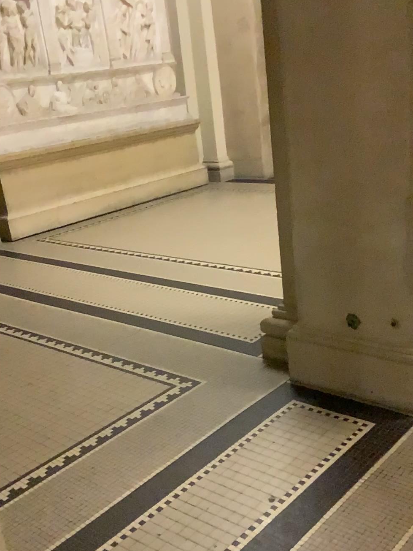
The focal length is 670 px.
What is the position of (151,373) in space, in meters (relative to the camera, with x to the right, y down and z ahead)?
(-0.27, 0.47, 3.21)

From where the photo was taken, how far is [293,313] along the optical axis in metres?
2.89

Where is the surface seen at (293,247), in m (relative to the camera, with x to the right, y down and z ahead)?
(0.36, -0.12, 2.81)

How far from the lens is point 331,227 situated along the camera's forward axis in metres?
2.64

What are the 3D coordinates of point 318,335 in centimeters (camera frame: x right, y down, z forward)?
(47, 25, 279)

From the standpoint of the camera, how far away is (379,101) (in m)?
2.35

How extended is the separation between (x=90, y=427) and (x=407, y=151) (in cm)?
164

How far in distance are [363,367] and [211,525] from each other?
37.6 inches

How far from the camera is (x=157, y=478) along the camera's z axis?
7.74 feet

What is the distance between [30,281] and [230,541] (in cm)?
320

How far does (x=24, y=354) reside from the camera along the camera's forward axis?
3.60 meters

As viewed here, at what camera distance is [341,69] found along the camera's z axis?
2.41 metres

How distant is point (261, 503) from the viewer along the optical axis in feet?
7.05

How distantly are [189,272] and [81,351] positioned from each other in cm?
128

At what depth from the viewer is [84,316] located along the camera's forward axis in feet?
13.3

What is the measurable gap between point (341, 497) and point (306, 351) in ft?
2.59

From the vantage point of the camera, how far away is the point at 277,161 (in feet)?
9.66

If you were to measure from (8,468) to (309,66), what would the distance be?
1.89 metres
